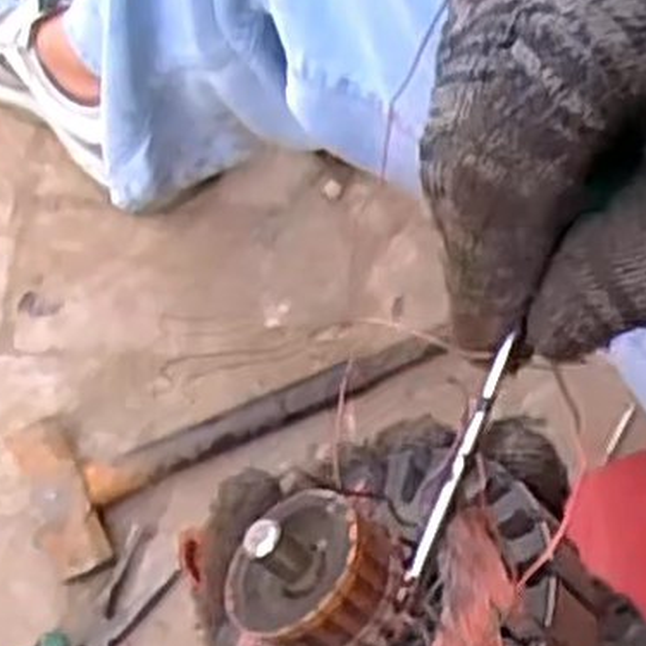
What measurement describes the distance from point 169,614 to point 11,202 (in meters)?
0.315

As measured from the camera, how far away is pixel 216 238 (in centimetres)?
85.1

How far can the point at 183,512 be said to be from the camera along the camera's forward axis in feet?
2.492

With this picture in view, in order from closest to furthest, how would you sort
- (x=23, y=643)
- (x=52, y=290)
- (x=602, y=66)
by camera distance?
(x=602, y=66) → (x=23, y=643) → (x=52, y=290)

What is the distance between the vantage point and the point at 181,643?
732 millimetres

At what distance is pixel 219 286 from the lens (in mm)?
841

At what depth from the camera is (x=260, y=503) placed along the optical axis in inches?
10.24

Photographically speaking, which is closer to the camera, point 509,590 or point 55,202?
point 509,590

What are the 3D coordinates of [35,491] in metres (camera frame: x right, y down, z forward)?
(-0.179, 0.105, 0.742)

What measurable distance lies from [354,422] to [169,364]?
0.135 m

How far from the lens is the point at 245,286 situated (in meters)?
0.841

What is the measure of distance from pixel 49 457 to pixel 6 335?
12.3 cm

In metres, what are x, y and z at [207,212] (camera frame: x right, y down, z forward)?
(-0.083, -0.079, 0.856)

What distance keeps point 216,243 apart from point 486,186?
624 millimetres

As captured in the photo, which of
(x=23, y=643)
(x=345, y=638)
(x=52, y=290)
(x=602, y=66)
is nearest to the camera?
(x=345, y=638)

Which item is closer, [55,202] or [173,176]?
[173,176]

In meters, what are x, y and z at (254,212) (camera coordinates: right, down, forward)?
(-0.050, -0.079, 0.855)

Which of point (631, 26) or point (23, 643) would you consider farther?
point (23, 643)

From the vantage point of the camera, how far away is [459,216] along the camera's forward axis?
242 mm

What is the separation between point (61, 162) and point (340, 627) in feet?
2.351

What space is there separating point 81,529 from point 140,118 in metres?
0.257

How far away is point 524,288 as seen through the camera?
24.1 centimetres

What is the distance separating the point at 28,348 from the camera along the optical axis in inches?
32.41
